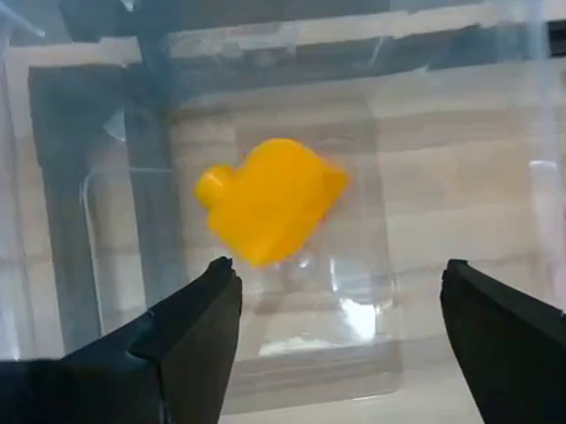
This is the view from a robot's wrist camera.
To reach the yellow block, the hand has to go left.
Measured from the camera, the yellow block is 22.5 cm away.
